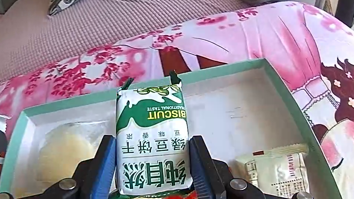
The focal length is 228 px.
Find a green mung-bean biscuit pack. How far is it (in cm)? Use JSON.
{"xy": [151, 143], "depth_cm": 11.6}
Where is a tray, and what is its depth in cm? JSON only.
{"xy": [235, 66], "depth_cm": 22.9}
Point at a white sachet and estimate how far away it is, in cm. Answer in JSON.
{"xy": [275, 172], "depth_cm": 14.7}
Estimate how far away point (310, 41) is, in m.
0.26
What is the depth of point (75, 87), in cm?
29.2
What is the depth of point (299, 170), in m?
0.14
